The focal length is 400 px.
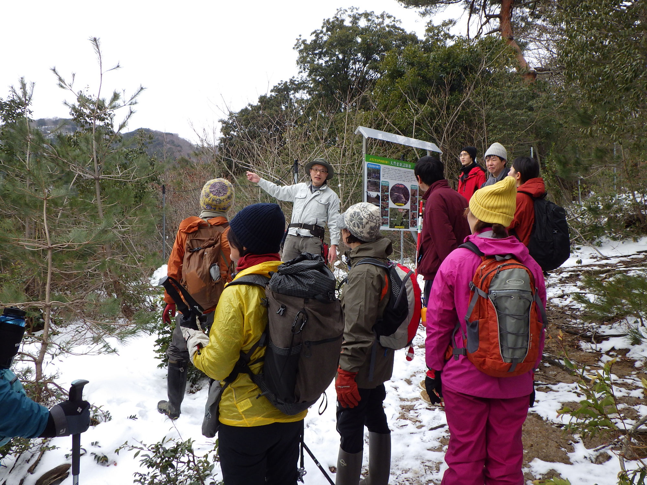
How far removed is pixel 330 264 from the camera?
17.6 ft

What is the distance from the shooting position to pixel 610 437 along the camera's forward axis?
8.91 ft

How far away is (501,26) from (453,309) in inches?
640

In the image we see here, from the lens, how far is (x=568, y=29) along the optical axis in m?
6.00

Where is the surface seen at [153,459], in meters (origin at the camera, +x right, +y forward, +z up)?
(-0.96, 2.26, -1.23)

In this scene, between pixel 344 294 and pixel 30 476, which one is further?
pixel 30 476

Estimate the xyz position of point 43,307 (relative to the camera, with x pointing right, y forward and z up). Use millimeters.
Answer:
(-2174, 3107, -509)

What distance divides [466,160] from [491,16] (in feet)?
44.8

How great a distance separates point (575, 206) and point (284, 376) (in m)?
8.61

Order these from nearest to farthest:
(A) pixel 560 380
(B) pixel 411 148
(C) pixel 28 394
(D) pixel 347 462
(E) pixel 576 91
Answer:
(D) pixel 347 462 → (C) pixel 28 394 → (A) pixel 560 380 → (E) pixel 576 91 → (B) pixel 411 148

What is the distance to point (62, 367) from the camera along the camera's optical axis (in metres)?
3.96

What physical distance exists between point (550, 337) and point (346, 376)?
12.0 feet

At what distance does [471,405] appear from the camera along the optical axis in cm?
184

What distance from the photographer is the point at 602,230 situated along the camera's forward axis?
478 centimetres

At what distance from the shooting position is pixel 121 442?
2.89m

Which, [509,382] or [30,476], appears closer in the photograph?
[509,382]

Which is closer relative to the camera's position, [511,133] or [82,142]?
[82,142]

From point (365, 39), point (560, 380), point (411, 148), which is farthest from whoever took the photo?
point (365, 39)

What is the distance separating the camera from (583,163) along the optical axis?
4641mm

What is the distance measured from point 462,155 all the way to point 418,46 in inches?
376

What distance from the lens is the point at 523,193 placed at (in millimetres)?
3225

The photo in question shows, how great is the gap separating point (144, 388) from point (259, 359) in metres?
2.76

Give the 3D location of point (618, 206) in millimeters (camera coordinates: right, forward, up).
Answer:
(4260, 5770, 516)
